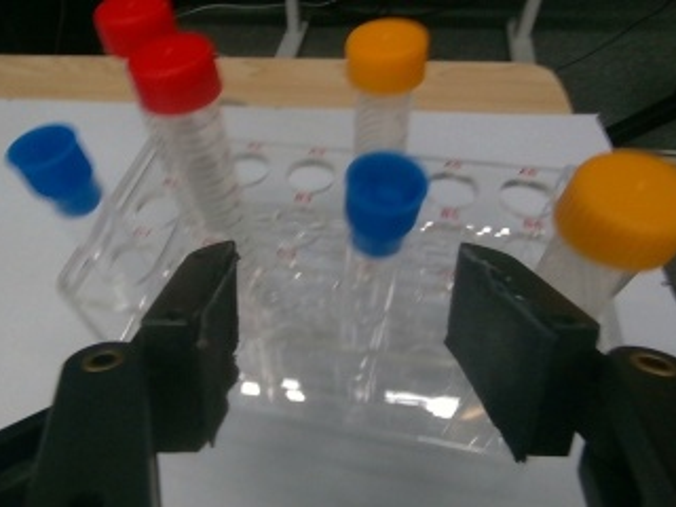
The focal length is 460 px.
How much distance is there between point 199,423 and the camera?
0.074 m

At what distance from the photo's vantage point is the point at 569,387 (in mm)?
73

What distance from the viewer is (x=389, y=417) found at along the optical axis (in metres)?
0.178

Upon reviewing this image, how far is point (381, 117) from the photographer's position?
0.421ft

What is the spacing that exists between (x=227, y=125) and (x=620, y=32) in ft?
5.780

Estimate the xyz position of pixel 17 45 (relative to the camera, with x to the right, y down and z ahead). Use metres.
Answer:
(-0.928, -0.606, 1.249)

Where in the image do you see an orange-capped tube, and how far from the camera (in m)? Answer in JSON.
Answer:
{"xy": [632, 210], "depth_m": 0.080}

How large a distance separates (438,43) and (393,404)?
1.605m

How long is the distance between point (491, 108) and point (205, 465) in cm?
29.1

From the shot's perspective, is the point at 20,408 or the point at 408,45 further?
the point at 20,408

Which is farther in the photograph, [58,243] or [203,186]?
[58,243]

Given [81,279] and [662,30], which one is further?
[662,30]

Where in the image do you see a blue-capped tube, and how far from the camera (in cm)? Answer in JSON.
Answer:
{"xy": [385, 199], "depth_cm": 9.1}

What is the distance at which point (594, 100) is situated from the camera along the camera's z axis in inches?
53.42

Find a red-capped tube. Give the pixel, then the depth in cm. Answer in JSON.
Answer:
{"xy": [174, 72], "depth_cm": 10.0}

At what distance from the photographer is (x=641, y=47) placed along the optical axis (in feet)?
5.022

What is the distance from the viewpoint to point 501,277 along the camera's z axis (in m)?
0.085

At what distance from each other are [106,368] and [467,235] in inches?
4.50

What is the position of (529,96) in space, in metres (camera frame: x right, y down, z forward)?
(0.137, -0.114, 0.343)

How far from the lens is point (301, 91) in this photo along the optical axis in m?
0.350
